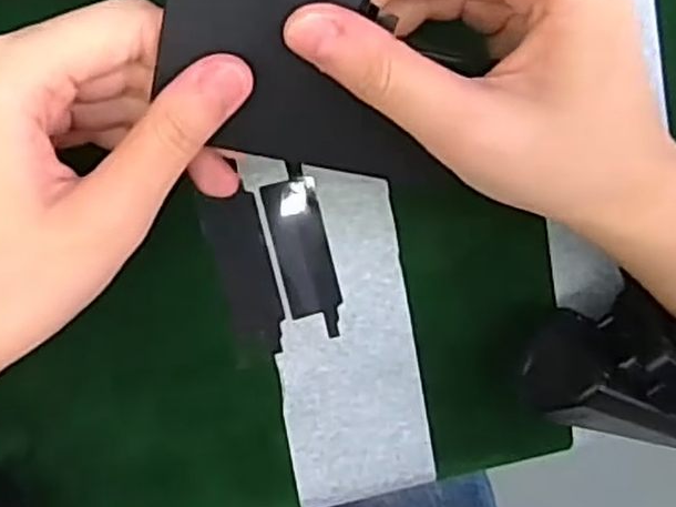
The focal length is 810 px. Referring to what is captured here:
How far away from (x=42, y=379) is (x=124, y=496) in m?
0.05

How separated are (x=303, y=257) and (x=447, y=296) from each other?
5.6 cm

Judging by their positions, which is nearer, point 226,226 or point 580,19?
point 580,19

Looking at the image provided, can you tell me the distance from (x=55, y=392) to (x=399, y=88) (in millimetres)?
166

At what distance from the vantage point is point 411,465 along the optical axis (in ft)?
0.99

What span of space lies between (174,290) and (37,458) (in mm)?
76

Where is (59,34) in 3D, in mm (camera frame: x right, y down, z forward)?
(-70, -54, 198)

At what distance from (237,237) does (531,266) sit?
10.9 cm

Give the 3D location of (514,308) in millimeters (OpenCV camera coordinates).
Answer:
(65, 21, 303)

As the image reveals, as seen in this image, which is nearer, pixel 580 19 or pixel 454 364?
pixel 580 19

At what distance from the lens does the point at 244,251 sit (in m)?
0.28

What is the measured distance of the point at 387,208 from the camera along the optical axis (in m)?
0.29

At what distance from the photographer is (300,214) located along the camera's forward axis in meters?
0.29

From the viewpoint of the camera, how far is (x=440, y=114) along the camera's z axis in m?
0.20

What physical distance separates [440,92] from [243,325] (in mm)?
123

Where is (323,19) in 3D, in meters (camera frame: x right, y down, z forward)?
(-0.004, -0.057, 0.197)

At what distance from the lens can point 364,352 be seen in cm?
29.5

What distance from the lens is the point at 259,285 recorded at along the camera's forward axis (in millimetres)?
286

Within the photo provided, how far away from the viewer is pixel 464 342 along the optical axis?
301mm

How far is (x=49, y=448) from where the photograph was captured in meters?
0.28

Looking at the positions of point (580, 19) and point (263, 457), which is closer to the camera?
point (580, 19)
